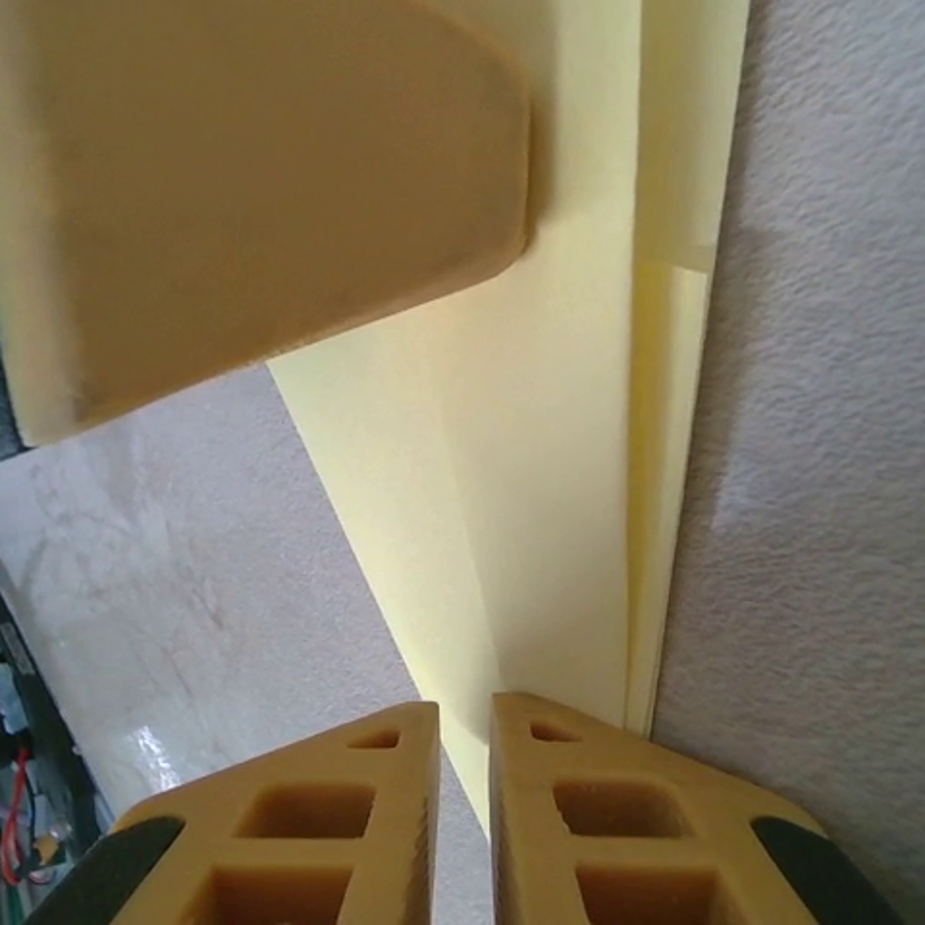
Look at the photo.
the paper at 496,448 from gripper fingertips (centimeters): 3.7
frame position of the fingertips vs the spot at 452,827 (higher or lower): higher
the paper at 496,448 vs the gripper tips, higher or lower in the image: higher
